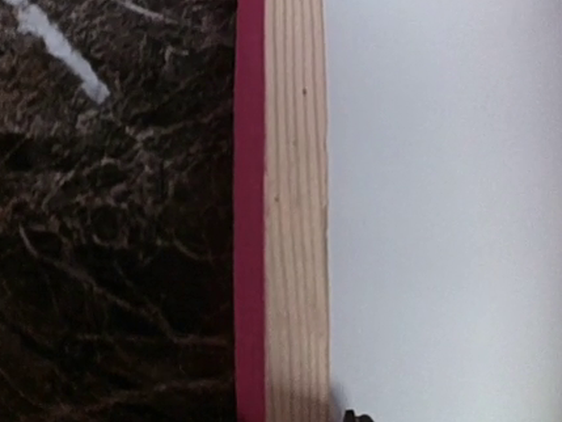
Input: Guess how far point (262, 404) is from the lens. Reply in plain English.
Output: Point (262, 404) lies at roughly 8.3 centimeters from the camera.
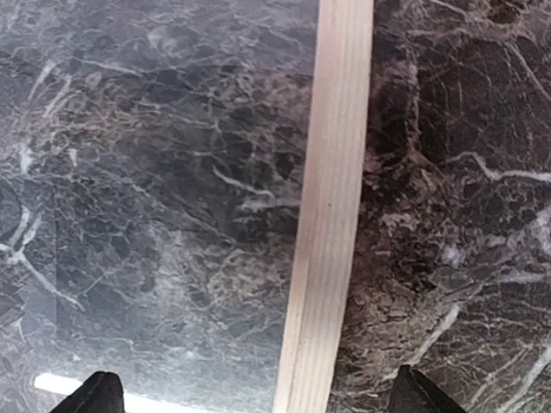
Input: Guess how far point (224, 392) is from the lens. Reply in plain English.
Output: Point (224, 392) lies at roughly 15.8 centimeters from the camera.
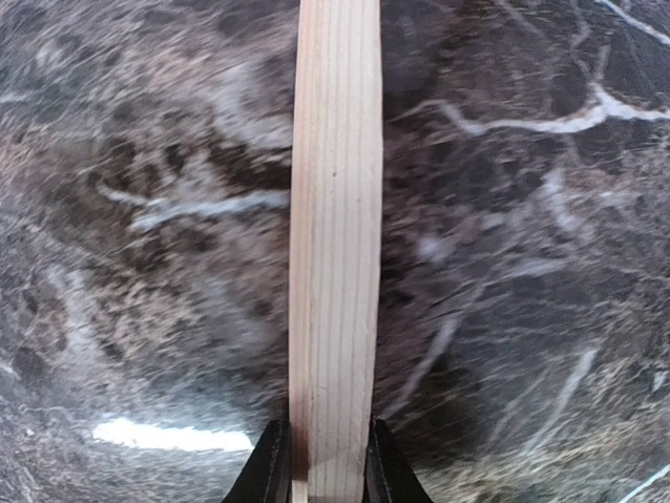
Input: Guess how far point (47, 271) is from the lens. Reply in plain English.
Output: Point (47, 271) lies at roughly 9.5 centimeters from the camera.
